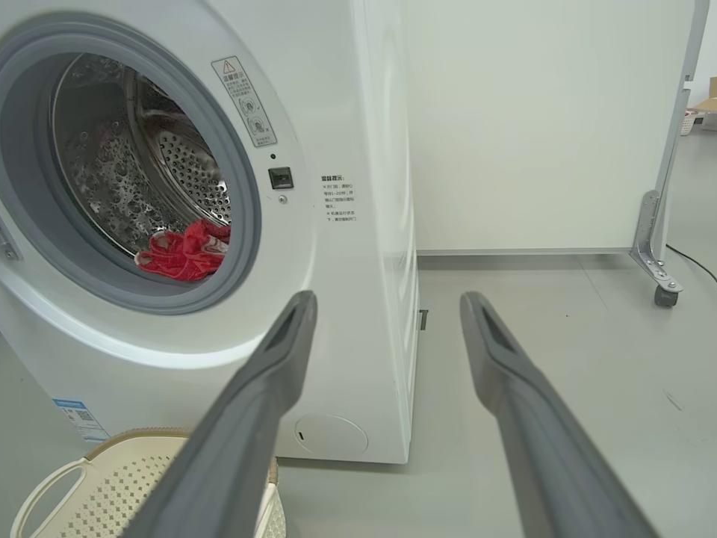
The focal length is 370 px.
Question: how far is the spot at pixel x=116, y=430 from the spot at pixel x=15, y=129 in real life
A) 804 millimetres
B) 144 millimetres
C) 453 millimetres
D) 256 millimetres
Answer: C

Question: How far does the camera sit from the spot at pixel x=287, y=75?
A) 485 millimetres
B) 289 millimetres
Answer: B

Question: What's the depth of the spot at pixel x=116, y=430 in this frame?
A) 1102 millimetres
B) 591 millimetres
Answer: B

